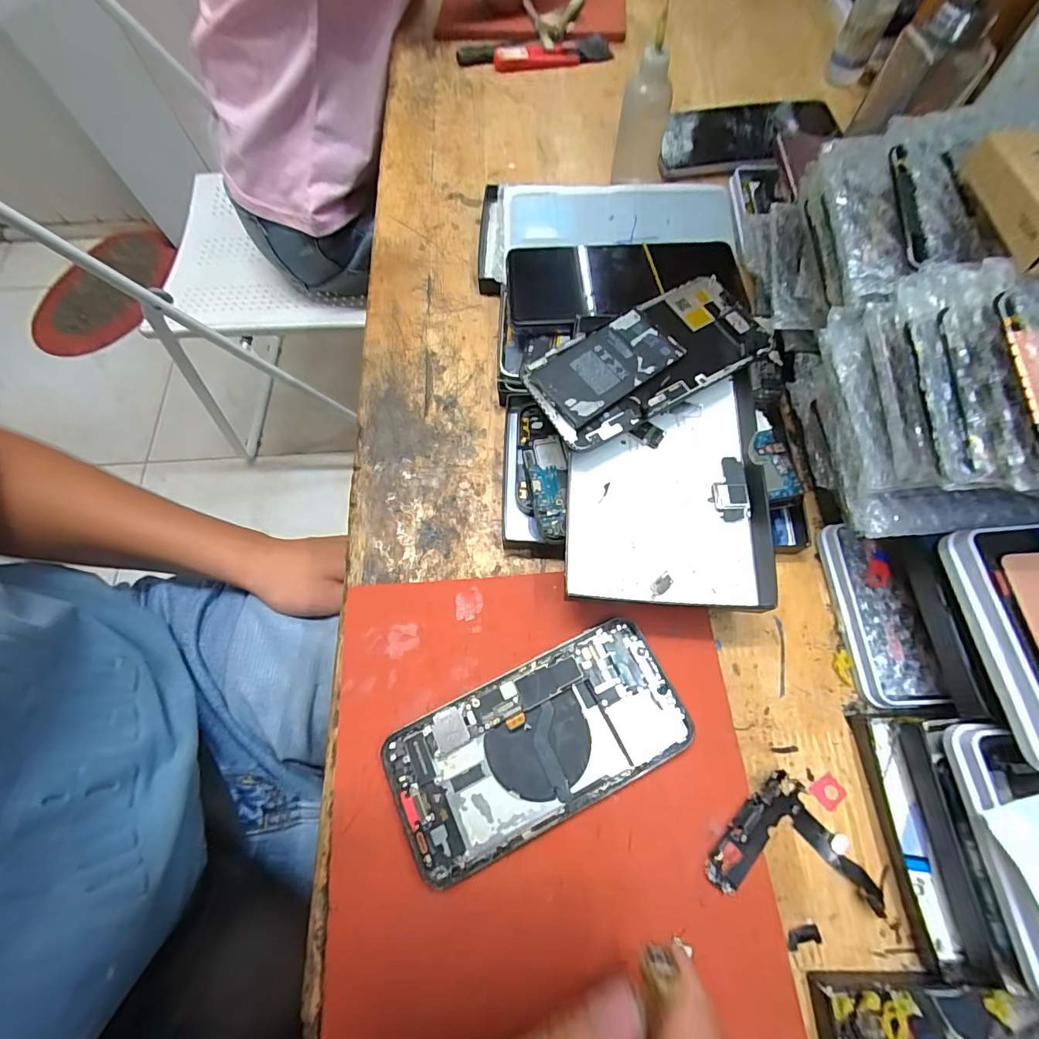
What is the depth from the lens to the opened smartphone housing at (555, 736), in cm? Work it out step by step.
Edges: (402, 821), (665, 674)
True size across the line of sight ≈ 15.3 cm
Apparent size = √((665 - 402)² + (821 - 674)²) = 301 px
Focal length ≈ 470 px
Depth = focal length × true size / apparent size = 470 × 15.3 / 301 = 23.9 cm
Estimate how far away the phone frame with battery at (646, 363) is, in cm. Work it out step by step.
Edges: (550, 421), (748, 315)
True size across the line of sight ≈ 13.2 cm
Apparent size = √((748 - 550)² + (421 - 315)²) = 225 px
Depth = focal length × true size / apparent size = 470 × 13.2 / 225 = 27.6 cm
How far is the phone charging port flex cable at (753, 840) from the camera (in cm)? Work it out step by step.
Edges: (709, 882), (875, 882)
True size across the line of sight ≈ 7.9 cm
Apparent size = 875 - 709 = 166 px
Depth = focal length × true size / apparent size = 470 × 7.9 / 166 = 22.4 cm
